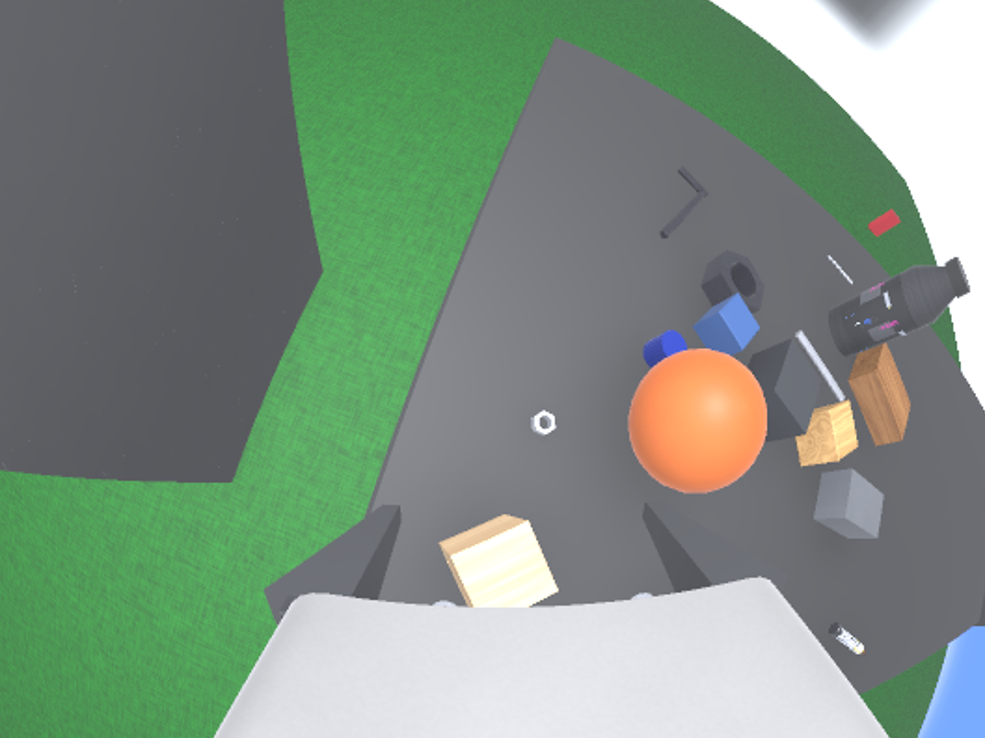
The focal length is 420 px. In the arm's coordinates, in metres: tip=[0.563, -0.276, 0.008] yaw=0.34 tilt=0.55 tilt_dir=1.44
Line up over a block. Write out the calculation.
Block: pixel (499, 565)
Going straight down, the gripper lands at: (478, 504)
Error right in the image ~ 0.001 m
Error up in the image ~ -0.022 m
Image right, in the arm's axes = (cos(yaw), sin(yaw)) = (cos(0.34), sin(0.34)) = (0.943, 0.333)
Image up, in the arm's axes = (-sin(yaw), cos(yaw)) = (-0.333, 0.943)
Move = error right * image right + error up * image up = 0.001 * (0.943, 0.333) + (-0.022) * (-0.333, 0.943) = (0.008, -0.020) m
Goal = tip + move = (0.563, -0.276) + (0.008, -0.020) = (0.571, -0.296) m
Distance to move = sqrt(0.008**2 + (-0.020)**2) = 0.022 m
Lined up before moving (within 0.02 m)? 0.022 >= 0.02, so no
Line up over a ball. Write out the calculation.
Ball: pixel (697, 420)
Going straight down, the gripper lands at: (478, 504)
Error right in the image ~ 0.072 m
Error up in the image ~ 0.031 m
Image right, in the arm's axes = (cos(yaw), sin(yaw)) = (cos(0.34), sin(0.34)) = (0.943, 0.333)
Image up, in the arm's axes = (-sin(yaw), cos(yaw)) = (-0.333, 0.943)
Move = error right * image right + error up * image up = 0.072 * (0.943, 0.333) + 0.031 * (-0.333, 0.943) = (0.058, 0.053) m
Goal = tip + move = (0.563, -0.276) + (0.058, 0.053) = (0.621, -0.223) m
Distance to move = sqrt(0.058**2 + 0.053**2) = 0.079 m
Lined up before moving (within 0.02 m)? 0.079 >= 0.02, so no
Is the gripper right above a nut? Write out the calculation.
Nut: pixel (548, 418)
Going straight down, the gripper lands at: (478, 504)
Error right in the image ~ 0.032 m
Error up in the image ~ 0.039 m
Image right, in the arm's axes = (cos(yaw), sin(yaw)) = (cos(0.34), sin(0.34)) = (0.943, 0.333)
Image up, in the arm's axes = (-sin(yaw), cos(yaw)) = (-0.333, 0.943)
Move = error right * image right + error up * image up = 0.032 * (0.943, 0.333) + 0.039 * (-0.333, 0.943) = (0.017, 0.047) m
Goal = tip + move = (0.563, -0.276) + (0.017, 0.047) = (0.580, -0.229) m
Distance to move = sqrt(0.017**2 + 0.047**2) = 0.050 m
Lined up (within 0.02 m)? 0.050 >= 0.02, so no
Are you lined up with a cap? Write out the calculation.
Cap: pixel (663, 347)
Going straight down, the gripper lands at: (478, 504)
Error right in the image ~ 0.092 m
Error up in the image ~ 0.074 m
Image right, in the arm's axes = (cos(yaw), sin(yaw)) = (cos(0.34), sin(0.34)) = (0.943, 0.333)
Image up, in the arm's axes = (-sin(yaw), cos(yaw)) = (-0.333, 0.943)
Move = error right * image right + error up * image up = 0.092 * (0.943, 0.333) + 0.074 * (-0.333, 0.943) = (0.062, 0.100) m
Goal = tip + move = (0.563, -0.276) + (0.062, 0.100) = (0.625, -0.176) m
Distance to move = sqrt(0.062**2 + 0.100**2) = 0.118 m
Lined up (within 0.02 m)? 0.118 >= 0.02, so no
